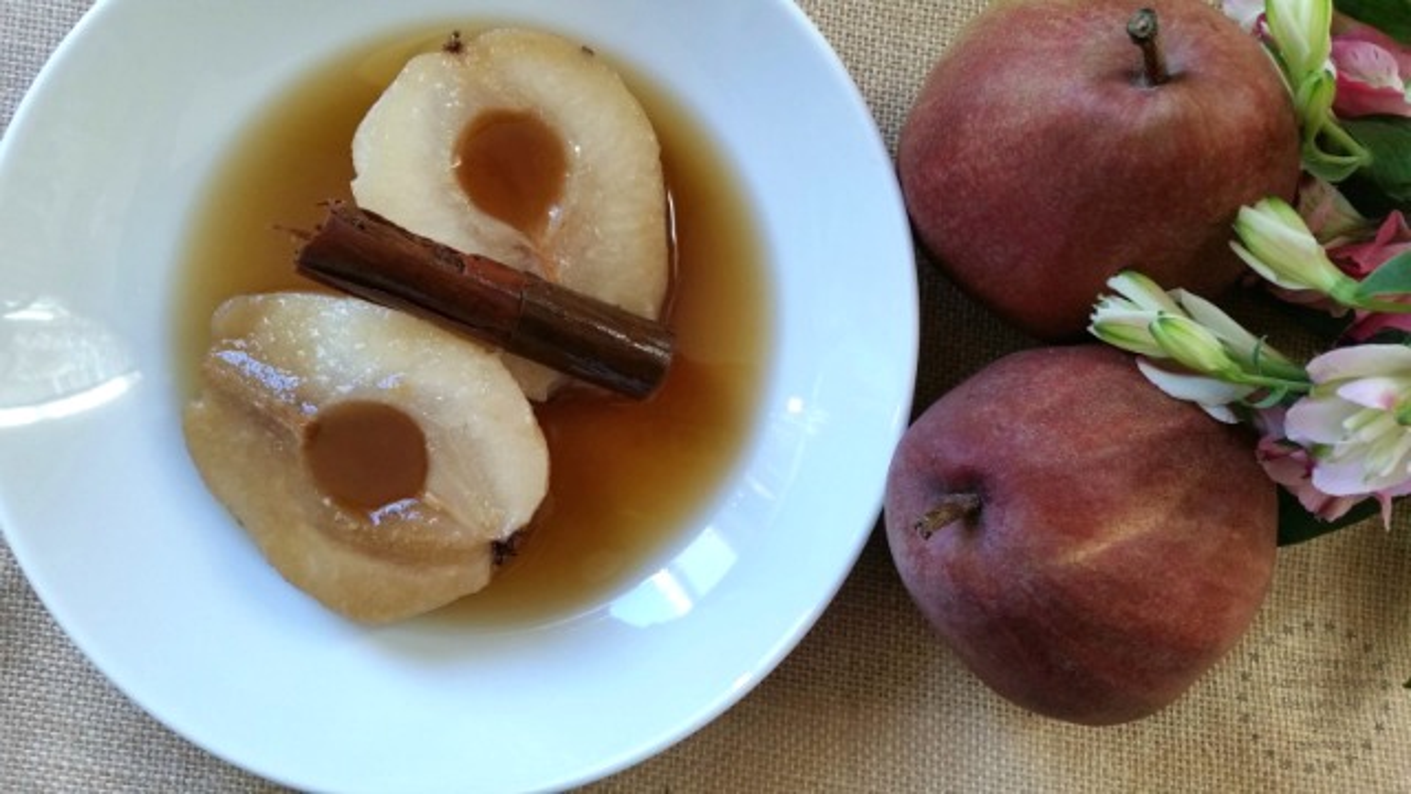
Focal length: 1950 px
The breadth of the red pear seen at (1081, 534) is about 7.3 centimetres.
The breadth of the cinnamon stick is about 1.5 centimetres.
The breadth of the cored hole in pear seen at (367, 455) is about 2.6 centimetres.
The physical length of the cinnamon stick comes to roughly 7.8 centimetres.
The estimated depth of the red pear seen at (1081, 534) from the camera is 35.6 centimetres.
